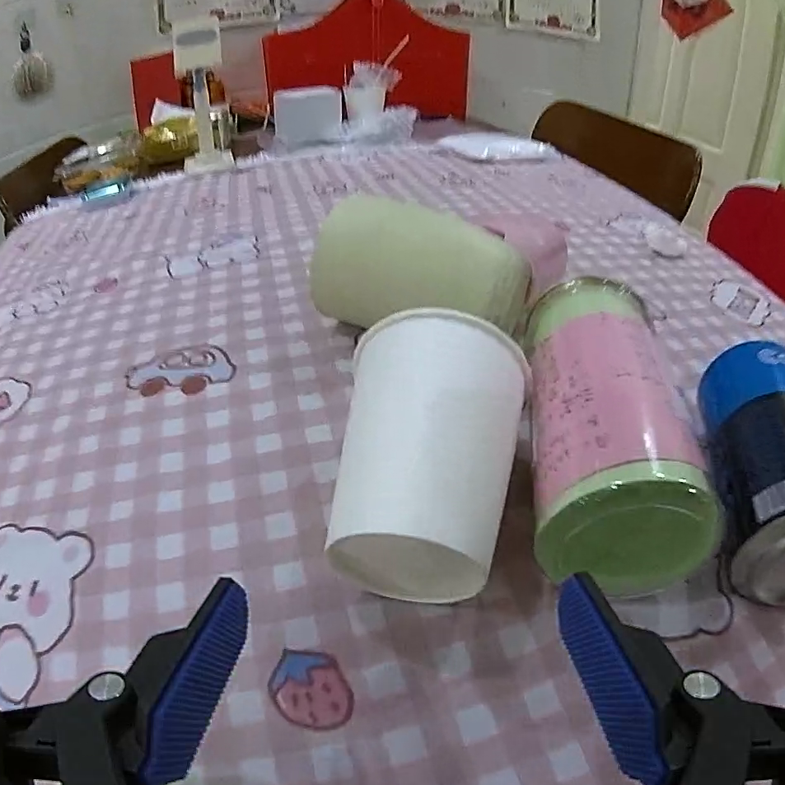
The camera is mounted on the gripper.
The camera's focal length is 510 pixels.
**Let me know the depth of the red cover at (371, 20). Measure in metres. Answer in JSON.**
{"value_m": 0.707}

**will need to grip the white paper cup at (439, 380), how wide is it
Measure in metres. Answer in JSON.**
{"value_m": 0.056}

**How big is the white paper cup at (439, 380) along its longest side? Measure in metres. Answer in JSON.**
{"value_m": 0.105}

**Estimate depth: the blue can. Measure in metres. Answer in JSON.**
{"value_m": 0.157}

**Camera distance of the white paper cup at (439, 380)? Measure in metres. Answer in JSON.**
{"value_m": 0.168}

